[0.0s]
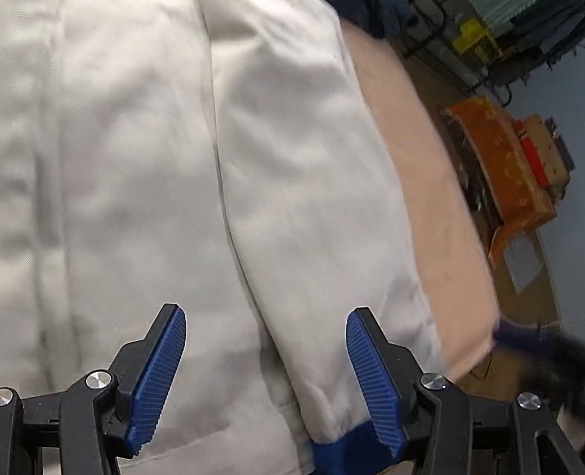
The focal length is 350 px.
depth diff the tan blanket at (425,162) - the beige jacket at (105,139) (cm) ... 27.5
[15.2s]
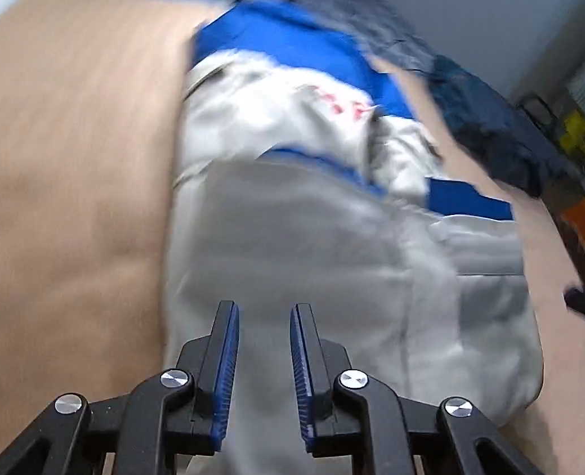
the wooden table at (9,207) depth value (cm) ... 17.0
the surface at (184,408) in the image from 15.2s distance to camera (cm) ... 7.0
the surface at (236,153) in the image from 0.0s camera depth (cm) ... 22.4
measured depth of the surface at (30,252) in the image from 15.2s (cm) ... 16.7
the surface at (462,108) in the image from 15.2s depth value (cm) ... 51.1
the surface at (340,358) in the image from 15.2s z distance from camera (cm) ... 9.3
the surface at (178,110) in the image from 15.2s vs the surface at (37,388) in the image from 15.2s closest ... surface at (37,388) in the image from 15.2s
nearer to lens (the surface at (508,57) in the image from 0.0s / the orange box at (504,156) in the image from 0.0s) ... orange box at (504,156) in the image from 0.0s
